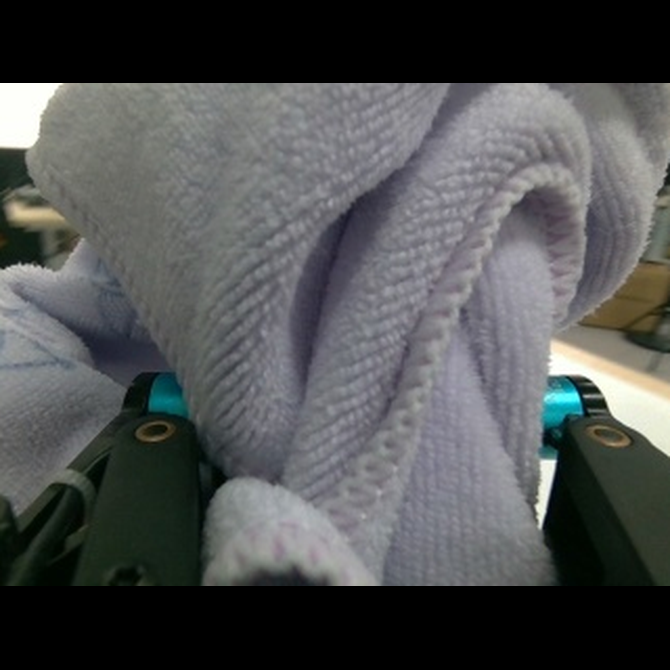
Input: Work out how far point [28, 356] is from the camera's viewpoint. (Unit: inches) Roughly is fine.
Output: 4
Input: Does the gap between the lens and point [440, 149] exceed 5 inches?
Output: Nope.
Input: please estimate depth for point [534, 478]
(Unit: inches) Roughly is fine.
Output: 3
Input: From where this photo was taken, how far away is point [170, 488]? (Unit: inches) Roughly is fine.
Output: 2
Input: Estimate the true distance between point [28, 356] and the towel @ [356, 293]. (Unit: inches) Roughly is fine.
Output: 3
